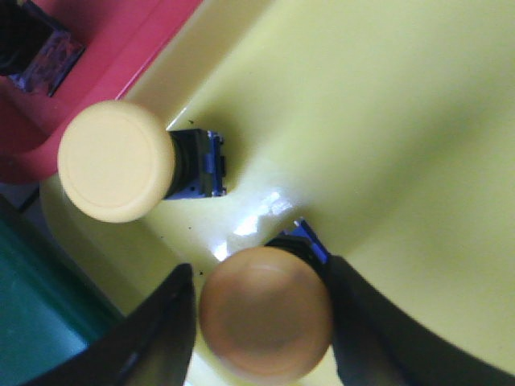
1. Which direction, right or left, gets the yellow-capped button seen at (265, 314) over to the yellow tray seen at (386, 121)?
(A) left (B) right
(B)
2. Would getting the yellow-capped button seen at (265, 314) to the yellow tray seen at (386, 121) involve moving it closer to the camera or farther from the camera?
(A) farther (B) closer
(A)
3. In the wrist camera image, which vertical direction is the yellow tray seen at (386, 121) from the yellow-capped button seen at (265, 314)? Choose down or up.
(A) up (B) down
(A)
